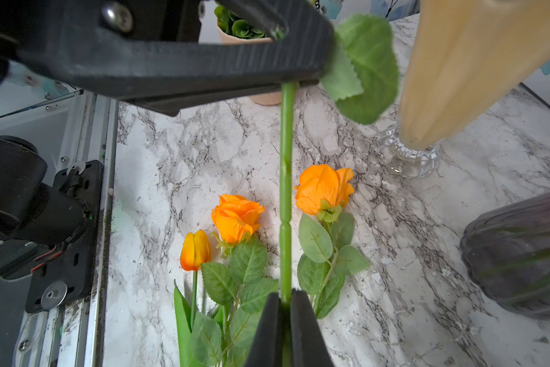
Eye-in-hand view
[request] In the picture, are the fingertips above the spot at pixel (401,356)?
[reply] Yes
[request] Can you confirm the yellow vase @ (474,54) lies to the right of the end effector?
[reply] Yes
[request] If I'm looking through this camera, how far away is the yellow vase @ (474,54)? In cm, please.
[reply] About 16.2 centimeters
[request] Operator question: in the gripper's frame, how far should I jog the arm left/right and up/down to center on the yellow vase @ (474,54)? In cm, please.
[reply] Right by 14.2 centimeters and up by 9.4 centimeters
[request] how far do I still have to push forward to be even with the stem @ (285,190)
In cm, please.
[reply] About 0.9 centimeters
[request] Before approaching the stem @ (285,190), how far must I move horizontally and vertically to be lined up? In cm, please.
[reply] Right by 0.1 centimeters and up by 4.9 centimeters
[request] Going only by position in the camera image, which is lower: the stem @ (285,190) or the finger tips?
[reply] The finger tips
